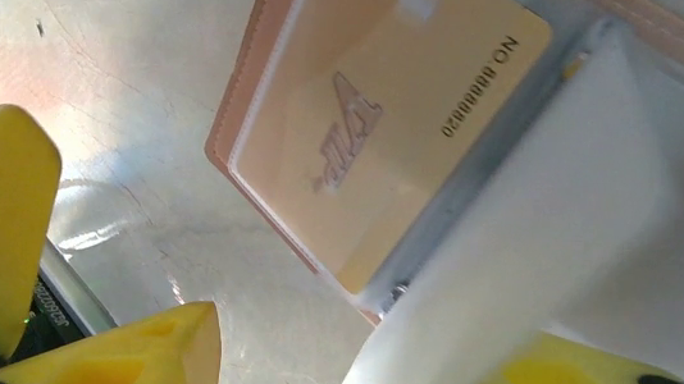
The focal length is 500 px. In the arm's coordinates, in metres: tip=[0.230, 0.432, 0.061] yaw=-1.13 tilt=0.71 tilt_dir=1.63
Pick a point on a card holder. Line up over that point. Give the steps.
Card holder: pixel (414, 33)
Going straight down, the gripper lands at: (421, 251)
Gap right in the picture ≈ -0.001 m
Gap up in the picture ≈ 0.054 m
Picture right, in the arm's axes = (cos(yaw), sin(yaw)) = (cos(-1.13), sin(-1.13)) = (0.427, -0.904)
Picture up, in the arm's axes = (-sin(yaw), cos(yaw)) = (0.904, 0.427)
Move = gap right × picture right + gap up × picture up = -0.001 × (0.427, -0.904) + 0.054 × (0.904, 0.427) = (0.048, 0.024) m
Target = tip + move = (0.230, 0.432) + (0.048, 0.024) = (0.278, 0.456) m
Length of the move = √(0.048² + 0.024²) = 0.054 m
Already lined up (within 0.02 m)? 0.054 ≥ 0.02, so no
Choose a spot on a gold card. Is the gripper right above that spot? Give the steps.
Gold card: pixel (400, 54)
Going straight down, the gripper lands at: (421, 251)
Gap right in the picture ≈ -0.005 m
Gap up in the picture ≈ 0.049 m
Picture right, in the arm's axes = (cos(yaw), sin(yaw)) = (cos(-1.13), sin(-1.13)) = (0.427, -0.904)
Picture up, in the arm's axes = (-sin(yaw), cos(yaw)) = (0.904, 0.427)
Move = gap right × picture right + gap up × picture up = -0.005 × (0.427, -0.904) + 0.049 × (0.904, 0.427) = (0.042, 0.025) m
Target = tip + move = (0.230, 0.432) + (0.042, 0.025) = (0.272, 0.457) m
Length of the move = √(0.042² + 0.025²) = 0.049 m
Lined up (within 0.02 m)? 0.049 ≥ 0.02, so no
